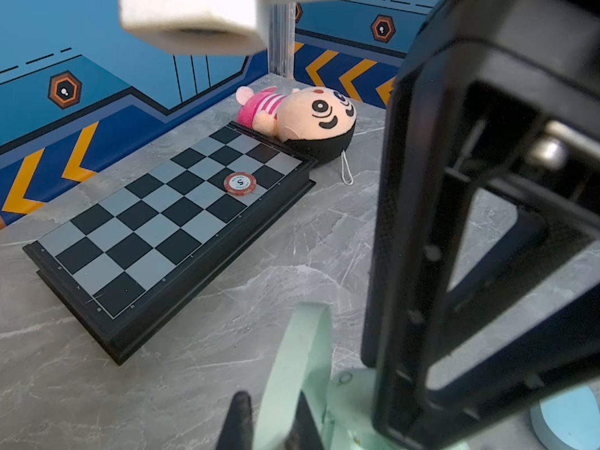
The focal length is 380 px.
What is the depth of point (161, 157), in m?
0.579
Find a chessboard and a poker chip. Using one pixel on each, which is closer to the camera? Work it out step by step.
Chessboard: at (146, 247), depth ≈ 39.0 cm
Poker chip: at (239, 184), depth ≈ 46.0 cm
Comparison: 39.0 < 46.0
Answer: chessboard
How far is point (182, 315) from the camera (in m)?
0.374
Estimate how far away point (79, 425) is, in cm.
30.2
